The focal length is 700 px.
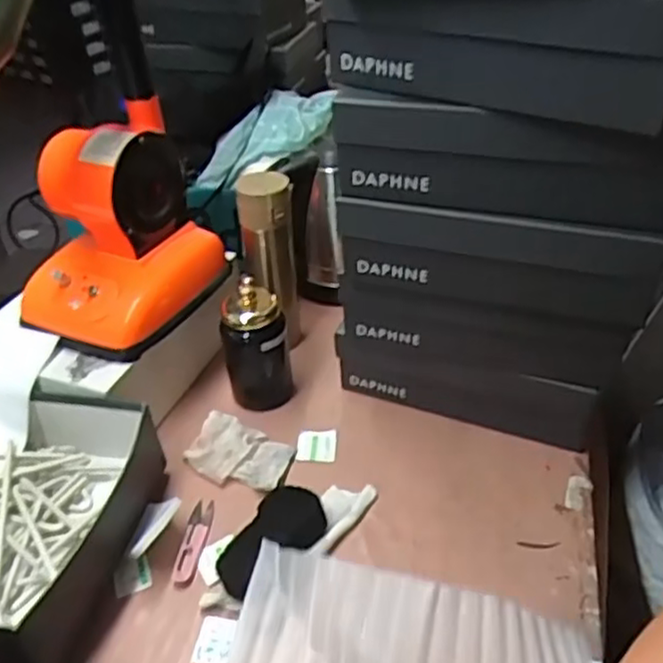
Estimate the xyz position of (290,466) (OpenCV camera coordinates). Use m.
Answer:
(-0.045, 0.150, 0.782)

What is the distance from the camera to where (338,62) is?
0.625 m

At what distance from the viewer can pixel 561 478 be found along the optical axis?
75.4 centimetres

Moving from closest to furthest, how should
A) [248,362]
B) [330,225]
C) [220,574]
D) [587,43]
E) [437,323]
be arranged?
[587,43], [220,574], [437,323], [248,362], [330,225]

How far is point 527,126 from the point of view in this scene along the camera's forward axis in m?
0.570

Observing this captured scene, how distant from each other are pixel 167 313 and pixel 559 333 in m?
0.441

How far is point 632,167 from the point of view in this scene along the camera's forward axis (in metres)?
0.556

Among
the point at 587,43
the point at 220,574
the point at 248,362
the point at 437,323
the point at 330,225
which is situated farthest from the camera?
the point at 330,225

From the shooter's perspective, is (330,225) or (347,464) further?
(330,225)

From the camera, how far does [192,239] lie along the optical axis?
0.842 m

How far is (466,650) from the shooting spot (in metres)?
0.438

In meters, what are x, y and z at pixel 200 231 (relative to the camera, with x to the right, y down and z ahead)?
(-0.158, -0.121, 0.848)

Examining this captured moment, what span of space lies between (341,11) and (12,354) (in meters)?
0.503

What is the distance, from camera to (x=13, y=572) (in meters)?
0.672

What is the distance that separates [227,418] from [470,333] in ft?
0.965

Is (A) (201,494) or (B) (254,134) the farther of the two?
(B) (254,134)

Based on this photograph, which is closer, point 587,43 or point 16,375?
point 587,43

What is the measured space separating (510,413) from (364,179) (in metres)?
0.318

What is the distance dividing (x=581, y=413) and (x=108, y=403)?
496mm

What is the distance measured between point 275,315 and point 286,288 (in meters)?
0.123

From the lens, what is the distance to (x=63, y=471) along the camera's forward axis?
2.451 ft

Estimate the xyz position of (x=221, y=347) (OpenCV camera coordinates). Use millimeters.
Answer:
(-133, 19, 850)

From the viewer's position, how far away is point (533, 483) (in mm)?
753
